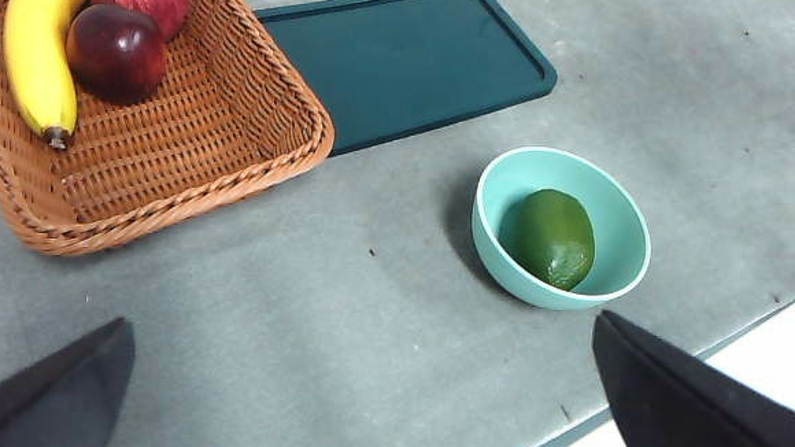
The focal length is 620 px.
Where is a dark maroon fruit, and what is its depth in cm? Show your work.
Pixel: (117, 51)
Edge pixels: (101, 97), (130, 10)
Span in the image = √((130 - 101)² + (97 - 10)²) = 92 px
Actual span ≈ 6.3 cm
Distance from the camera = focal length · actual span / span in the image = 620 · 6.3 / 92 = 42.5 cm
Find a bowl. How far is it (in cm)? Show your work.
Pixel: (620, 270)
Edge pixels: (473, 203), (648, 262)
Span in the image = √((648 - 473)² + (262 - 203)²) = 185 px
Actual span ≈ 12.0 cm
Distance from the camera = focal length · actual span / span in the image = 620 · 12.0 / 185 = 40.2 cm
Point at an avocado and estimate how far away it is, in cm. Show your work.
Pixel: (548, 237)
Edge pixels: (518, 219), (594, 257)
Span in the image = √((594 - 518)² + (257 - 219)²) = 85 px
Actual span ≈ 5.5 cm
Distance from the camera = focal length · actual span / span in the image = 620 · 5.5 / 85 = 40.1 cm
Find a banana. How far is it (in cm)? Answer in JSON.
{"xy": [39, 32], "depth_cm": 41.1}
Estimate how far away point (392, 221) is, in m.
0.449
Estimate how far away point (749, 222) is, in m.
0.529
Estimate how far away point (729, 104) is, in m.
0.620
